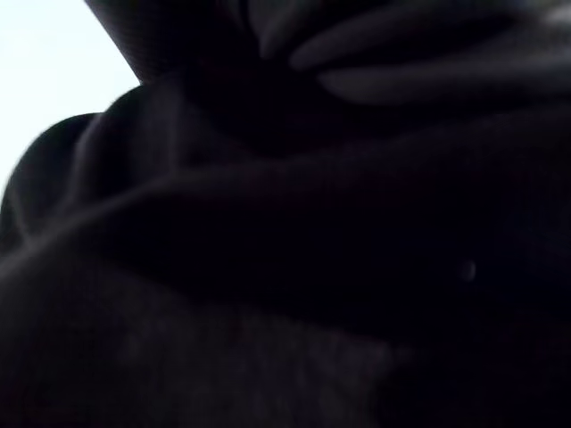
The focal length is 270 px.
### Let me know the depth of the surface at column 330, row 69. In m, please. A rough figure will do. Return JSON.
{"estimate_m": 0.07}

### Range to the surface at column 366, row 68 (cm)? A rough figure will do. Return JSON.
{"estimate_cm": 6}

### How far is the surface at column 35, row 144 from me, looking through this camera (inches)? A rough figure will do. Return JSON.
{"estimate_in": 3}

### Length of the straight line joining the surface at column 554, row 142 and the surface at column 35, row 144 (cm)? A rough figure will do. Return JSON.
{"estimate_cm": 11}

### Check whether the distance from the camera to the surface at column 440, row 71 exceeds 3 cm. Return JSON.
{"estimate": true}

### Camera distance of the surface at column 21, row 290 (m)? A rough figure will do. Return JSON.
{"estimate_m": 0.05}

